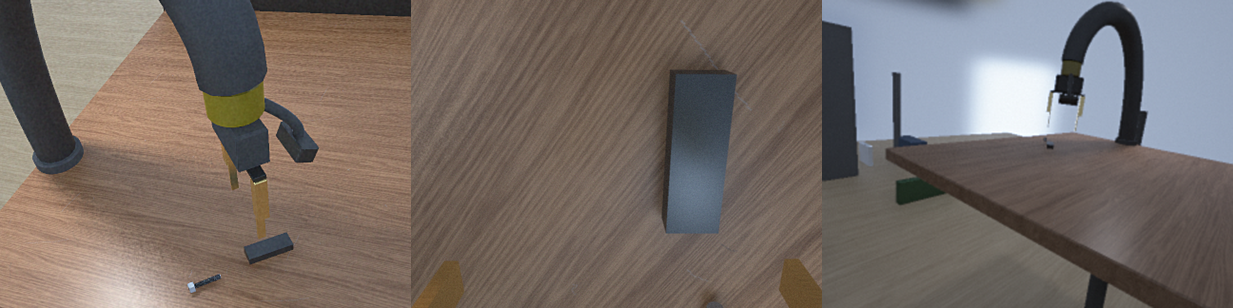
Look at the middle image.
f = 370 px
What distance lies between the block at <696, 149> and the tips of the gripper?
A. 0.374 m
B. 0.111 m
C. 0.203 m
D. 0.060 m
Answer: D. 0.060 m
